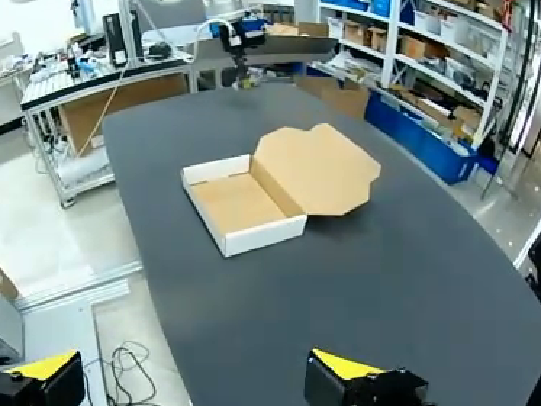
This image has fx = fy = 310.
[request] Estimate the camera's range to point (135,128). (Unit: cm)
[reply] 76.2
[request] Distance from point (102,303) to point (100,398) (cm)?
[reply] 46.0
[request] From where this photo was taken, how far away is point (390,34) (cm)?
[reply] 260.7
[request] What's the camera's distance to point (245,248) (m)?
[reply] 0.456
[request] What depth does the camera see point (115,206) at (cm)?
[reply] 162.0
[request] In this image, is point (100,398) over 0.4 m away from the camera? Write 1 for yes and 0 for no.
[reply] 1
